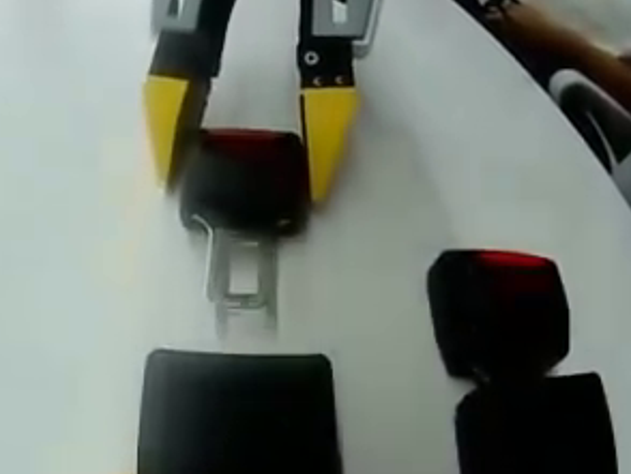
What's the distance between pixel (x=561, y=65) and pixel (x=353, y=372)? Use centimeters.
86.2
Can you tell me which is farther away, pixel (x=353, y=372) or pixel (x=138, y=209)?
pixel (x=138, y=209)
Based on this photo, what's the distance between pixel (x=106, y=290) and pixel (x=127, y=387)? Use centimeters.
4.1
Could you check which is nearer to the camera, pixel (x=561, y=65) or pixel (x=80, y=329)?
pixel (x=80, y=329)
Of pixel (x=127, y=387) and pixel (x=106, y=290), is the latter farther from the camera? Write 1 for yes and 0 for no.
1
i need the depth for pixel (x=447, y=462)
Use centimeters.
13.5
